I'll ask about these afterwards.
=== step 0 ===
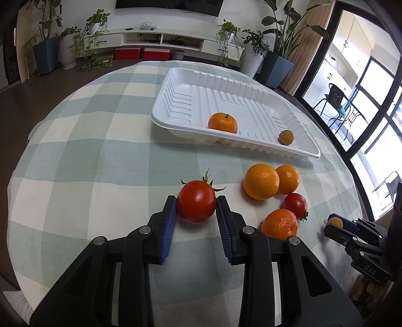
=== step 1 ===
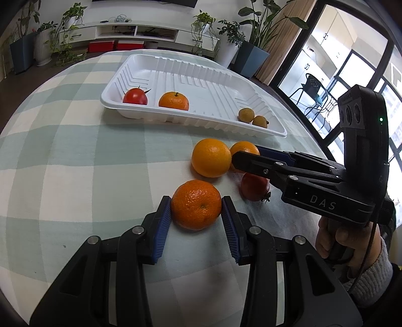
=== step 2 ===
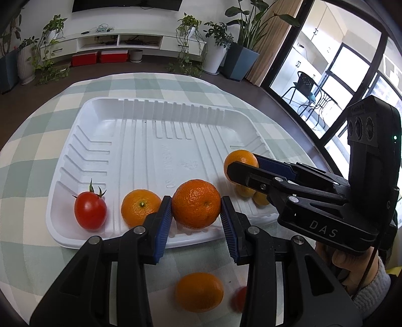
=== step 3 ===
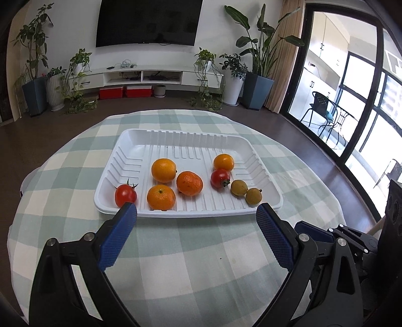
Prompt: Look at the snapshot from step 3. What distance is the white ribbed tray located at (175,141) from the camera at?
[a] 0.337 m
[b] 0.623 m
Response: [a]

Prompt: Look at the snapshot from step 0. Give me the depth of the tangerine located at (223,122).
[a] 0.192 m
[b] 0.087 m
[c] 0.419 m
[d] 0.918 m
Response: [a]

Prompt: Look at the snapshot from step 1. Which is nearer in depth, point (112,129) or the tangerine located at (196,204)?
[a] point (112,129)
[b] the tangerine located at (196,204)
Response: [b]

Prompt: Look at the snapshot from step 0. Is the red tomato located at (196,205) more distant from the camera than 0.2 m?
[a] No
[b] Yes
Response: [a]

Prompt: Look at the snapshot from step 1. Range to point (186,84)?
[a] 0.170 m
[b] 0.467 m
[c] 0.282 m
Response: [c]

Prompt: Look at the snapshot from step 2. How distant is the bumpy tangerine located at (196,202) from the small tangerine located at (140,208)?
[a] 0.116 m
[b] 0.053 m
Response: [b]

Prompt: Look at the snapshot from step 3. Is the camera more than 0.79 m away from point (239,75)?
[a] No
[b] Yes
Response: [b]

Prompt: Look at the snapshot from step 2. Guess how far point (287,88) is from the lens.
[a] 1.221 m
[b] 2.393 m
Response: [b]

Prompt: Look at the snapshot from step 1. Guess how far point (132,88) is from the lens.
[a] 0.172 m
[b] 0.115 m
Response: [a]

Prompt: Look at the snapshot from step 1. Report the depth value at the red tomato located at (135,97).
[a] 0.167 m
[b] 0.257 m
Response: [a]

